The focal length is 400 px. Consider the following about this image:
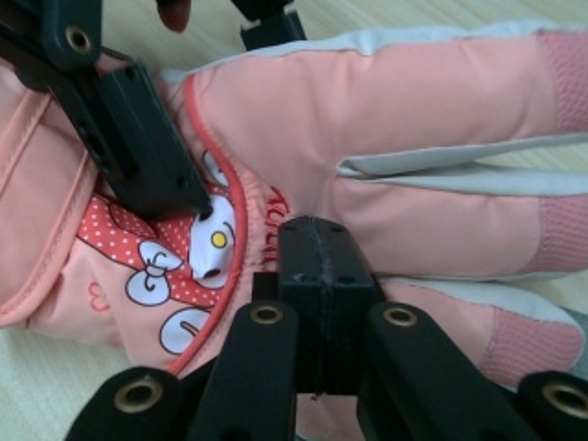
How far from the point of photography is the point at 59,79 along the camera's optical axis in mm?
87

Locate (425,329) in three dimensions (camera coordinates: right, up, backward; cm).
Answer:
(2.1, -1.8, -6.5)

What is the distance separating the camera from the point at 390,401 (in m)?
0.063

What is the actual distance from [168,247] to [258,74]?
5.5cm

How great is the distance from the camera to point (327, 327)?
0.243 ft

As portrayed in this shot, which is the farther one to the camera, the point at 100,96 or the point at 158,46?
the point at 158,46

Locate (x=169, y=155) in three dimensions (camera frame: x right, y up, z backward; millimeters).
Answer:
(-30, 16, -95)

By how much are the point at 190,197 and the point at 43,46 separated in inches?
1.81

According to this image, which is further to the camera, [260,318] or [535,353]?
[535,353]

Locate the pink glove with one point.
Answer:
[395,120]

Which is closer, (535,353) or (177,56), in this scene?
(535,353)

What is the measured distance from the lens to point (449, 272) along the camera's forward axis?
0.312ft

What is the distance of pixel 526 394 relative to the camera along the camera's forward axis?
56 millimetres

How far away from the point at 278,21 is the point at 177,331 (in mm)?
114

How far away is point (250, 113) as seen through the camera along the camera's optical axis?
0.359ft

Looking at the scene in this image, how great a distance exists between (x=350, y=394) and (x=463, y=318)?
0.032 meters

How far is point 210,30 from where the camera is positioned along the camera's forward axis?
224mm

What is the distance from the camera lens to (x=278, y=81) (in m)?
0.107
